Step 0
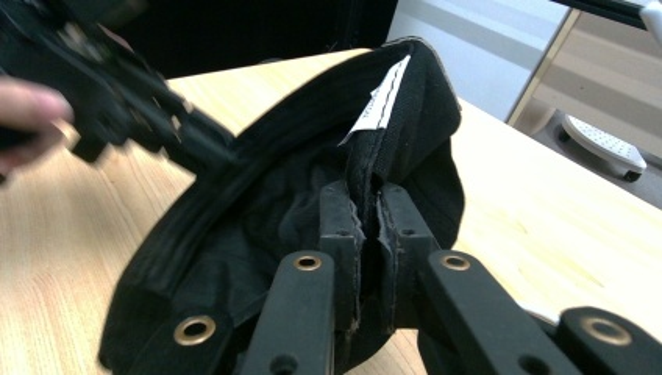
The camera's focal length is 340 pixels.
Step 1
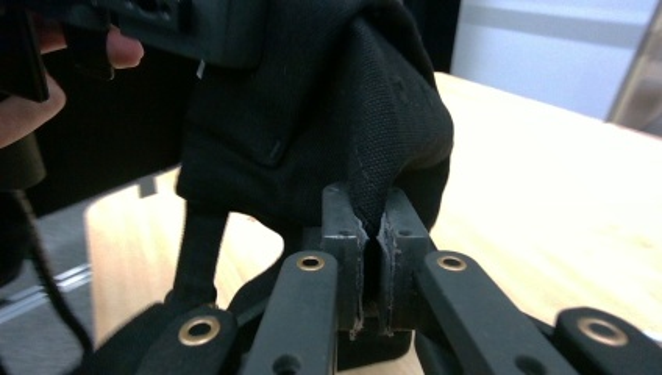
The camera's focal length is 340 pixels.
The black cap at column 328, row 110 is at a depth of 9.6 centimeters.
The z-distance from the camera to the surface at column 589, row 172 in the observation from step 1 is 36.0 centimeters.
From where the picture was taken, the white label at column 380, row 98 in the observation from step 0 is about 11.9 centimeters away.
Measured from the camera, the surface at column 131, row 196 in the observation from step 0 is 28.7 centimeters away.
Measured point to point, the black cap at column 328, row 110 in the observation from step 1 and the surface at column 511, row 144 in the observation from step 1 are 39.3 centimeters apart.
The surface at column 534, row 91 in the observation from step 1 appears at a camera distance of 135.1 centimeters.
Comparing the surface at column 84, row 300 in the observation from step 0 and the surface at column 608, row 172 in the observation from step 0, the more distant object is the surface at column 608, row 172 in the observation from step 0.
